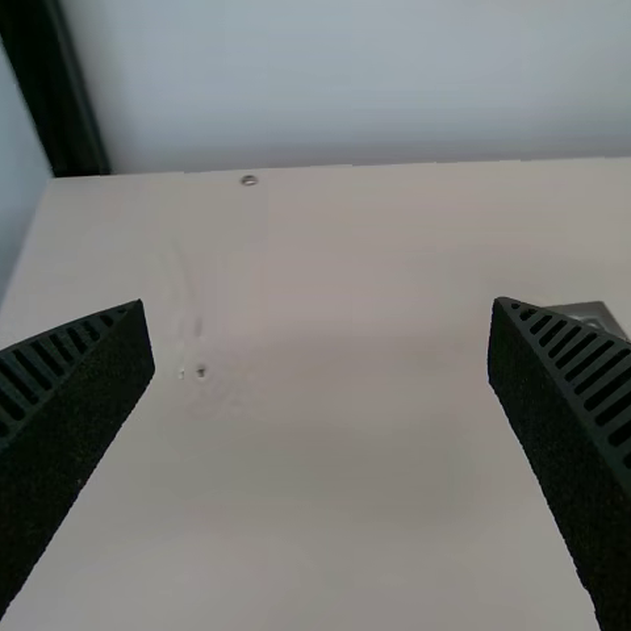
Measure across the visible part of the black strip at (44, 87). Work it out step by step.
Real size ≈ 4.5 cm
Opposite edges: (24, 96), (81, 73)
Size in the image = √((81 - 24)² + (96 - 73)²) = 61 px
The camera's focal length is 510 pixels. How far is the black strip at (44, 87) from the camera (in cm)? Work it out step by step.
Distance from the camera = focal length × real size / size in the image = 510 × 4.5 / 61 = 37.6 cm
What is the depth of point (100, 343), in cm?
10.7
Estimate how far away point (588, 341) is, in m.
0.101
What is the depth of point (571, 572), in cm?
25.4
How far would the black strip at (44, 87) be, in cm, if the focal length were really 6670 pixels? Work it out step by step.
Distance from the camera = focal length × real size / size in the image = 6670 × 4.5 / 61 = 492.0 cm
